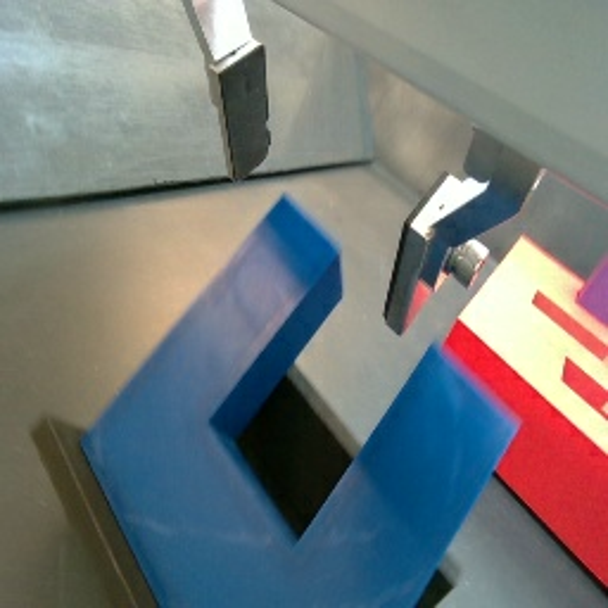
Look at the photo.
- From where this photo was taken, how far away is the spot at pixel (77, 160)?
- 25.0 centimeters.
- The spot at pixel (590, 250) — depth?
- 42.8 centimeters.
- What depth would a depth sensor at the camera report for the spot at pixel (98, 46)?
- 26.8 centimeters.
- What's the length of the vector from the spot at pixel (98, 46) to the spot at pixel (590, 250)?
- 52.1 centimeters.
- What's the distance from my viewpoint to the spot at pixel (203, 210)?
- 30.5 centimeters.
